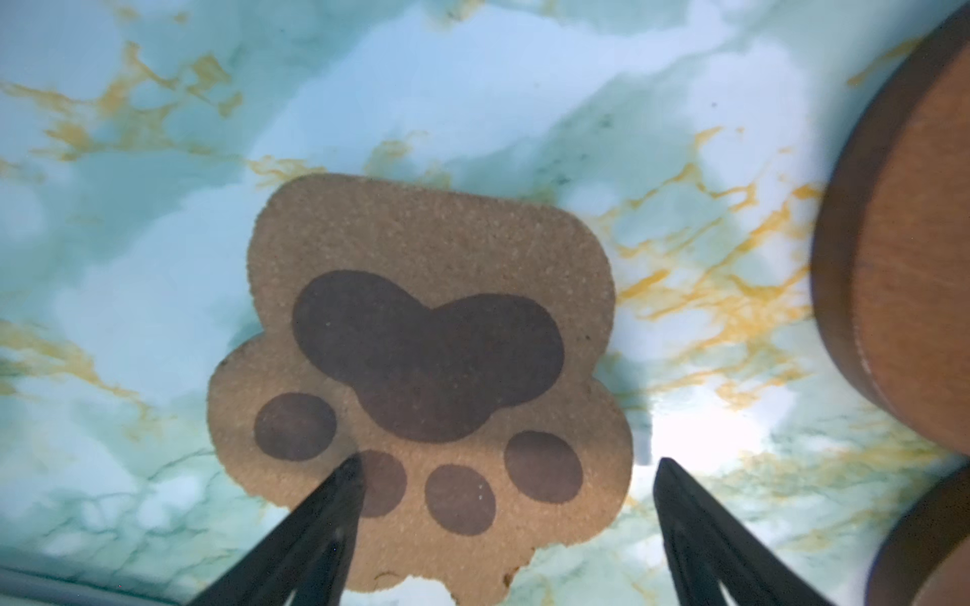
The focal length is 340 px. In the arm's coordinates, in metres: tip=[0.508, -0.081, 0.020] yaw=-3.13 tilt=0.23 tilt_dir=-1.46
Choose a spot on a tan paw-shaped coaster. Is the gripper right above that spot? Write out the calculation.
Tan paw-shaped coaster: at (420, 367)
Going straight down, the gripper lands at: (503, 476)
Gap right in the picture ≈ -0.021 m
Gap up in the picture ≈ 0.031 m
Picture right, in the arm's axes = (cos(yaw), sin(yaw)) = (cos(-3.13), sin(-3.13)) = (-1.000, -0.012)
Picture up, in the arm's axes = (-sin(yaw), cos(yaw)) = (0.012, -1.000)
Move = gap right · picture right + gap up · picture up = -0.021 · (-1.000, -0.012) + 0.031 · (0.012, -1.000) = (0.021, -0.031) m
New position = tip + move = (0.508, -0.081) + (0.021, -0.031) = (0.529, -0.112) m
Length of the move = √(0.021² + (-0.031)²) = 0.037 m
Lined up (within 0.02 m)? 0.037 ≥ 0.02, so no
